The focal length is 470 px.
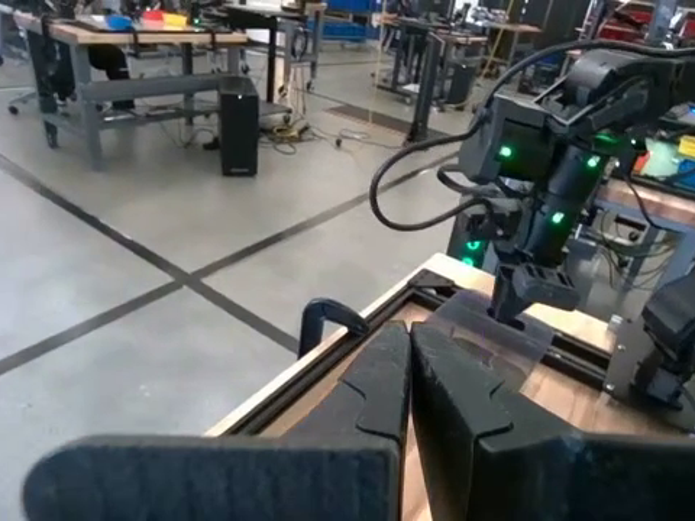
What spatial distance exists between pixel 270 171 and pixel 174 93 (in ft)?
2.766

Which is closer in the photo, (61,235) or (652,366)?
(652,366)

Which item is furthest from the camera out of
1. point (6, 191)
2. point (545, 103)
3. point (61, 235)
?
point (6, 191)

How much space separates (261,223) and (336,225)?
453 mm

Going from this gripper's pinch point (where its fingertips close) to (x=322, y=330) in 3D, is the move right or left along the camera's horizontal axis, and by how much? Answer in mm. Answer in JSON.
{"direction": "left", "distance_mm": 51}

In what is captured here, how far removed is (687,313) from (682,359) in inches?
2.45

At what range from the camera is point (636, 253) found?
7.975 feet

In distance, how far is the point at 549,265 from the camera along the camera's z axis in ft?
1.501

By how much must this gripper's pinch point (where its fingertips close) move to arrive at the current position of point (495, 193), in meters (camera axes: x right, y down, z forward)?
(0.132, -0.087, 0.351)

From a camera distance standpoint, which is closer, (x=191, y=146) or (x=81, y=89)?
(x=81, y=89)

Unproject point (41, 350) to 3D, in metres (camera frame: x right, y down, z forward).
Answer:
(-1.116, 0.331, 1.748)

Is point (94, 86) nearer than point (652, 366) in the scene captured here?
No

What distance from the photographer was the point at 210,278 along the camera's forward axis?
2.264 meters

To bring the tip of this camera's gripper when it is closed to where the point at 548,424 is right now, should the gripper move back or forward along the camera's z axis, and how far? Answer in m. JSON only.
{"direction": "back", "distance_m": 0.048}

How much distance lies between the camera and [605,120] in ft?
1.236

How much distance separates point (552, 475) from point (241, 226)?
279.2cm

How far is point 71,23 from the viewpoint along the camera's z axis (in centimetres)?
290.0

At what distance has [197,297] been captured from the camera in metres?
2.127

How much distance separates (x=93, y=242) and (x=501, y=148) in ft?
8.156

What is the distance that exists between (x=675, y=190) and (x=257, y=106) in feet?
8.205

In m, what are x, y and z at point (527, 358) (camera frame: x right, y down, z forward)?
(0.260, 0.141, 0.661)

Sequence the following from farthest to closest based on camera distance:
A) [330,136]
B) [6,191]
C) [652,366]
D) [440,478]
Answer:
[330,136] → [6,191] → [652,366] → [440,478]

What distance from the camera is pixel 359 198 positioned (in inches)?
129.21

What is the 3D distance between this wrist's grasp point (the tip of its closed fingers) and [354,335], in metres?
0.549

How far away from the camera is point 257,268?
238.4 cm

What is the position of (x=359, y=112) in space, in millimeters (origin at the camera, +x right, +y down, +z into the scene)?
(147, -1695, 5368)

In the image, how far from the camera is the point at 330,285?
2320mm
